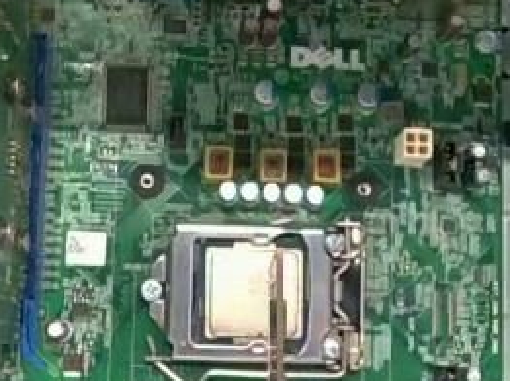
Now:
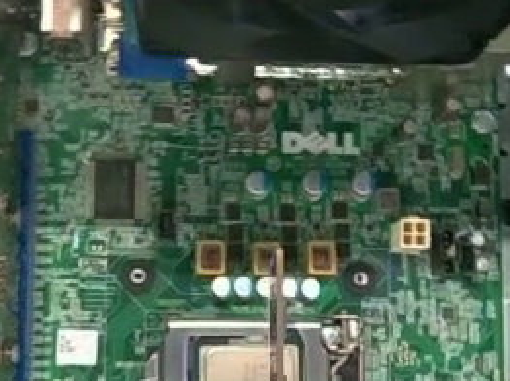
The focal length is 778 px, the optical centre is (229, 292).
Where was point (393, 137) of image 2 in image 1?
[398, 54]
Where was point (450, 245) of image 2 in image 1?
[452, 157]
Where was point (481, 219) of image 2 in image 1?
[483, 136]
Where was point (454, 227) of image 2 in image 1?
[456, 141]
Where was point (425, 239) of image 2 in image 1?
[427, 149]
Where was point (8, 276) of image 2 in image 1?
[22, 168]
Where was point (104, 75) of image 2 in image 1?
out of view
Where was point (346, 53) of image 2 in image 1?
out of view
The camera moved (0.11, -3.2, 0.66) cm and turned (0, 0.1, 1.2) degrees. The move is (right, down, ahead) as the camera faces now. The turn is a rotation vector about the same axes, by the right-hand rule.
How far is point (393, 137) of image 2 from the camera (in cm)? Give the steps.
Match in image 1: (398, 54)
Lens distortion: small
With the camera's turn undone = (398, 54) rotated by (0, -0.1, -1.2) degrees = (392, 51)
Parallax in y = 51 - 137 = -86 px
Pixels from centre = 51 - 292 = -241 px
Depth = (focal length · move down - pixels from centre · move ahead) / parallax = (778 · (-3.2) - (-241) · 0.66) / (-86) = (-2489.6 - (-159.06)) / (-86) = -2330.54 / (-86) = 27.1 cm
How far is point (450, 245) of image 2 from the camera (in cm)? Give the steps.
Match in image 1: (452, 157)
Lens distortion: small
With the camera's turn undone = (452, 157) rotated by (0, -0.1, -1.2) degrees = (448, 152)
Parallax in y = 152 - 245 = -93 px
Pixels from centre = 152 - 292 = -140 px
Depth = (focal length · move down - pixels from centre · move ahead) / parallax = (778 · (-3.2) - (-140) · 0.66) / (-93) = (-2489.6 - (-92.4)) / (-93) = -2397.2 / (-93) = 25.8 cm
